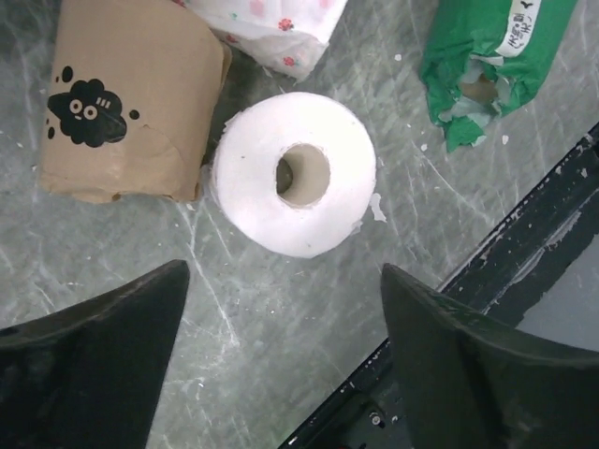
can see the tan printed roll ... yes
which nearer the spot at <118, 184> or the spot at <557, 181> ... the spot at <118, 184>
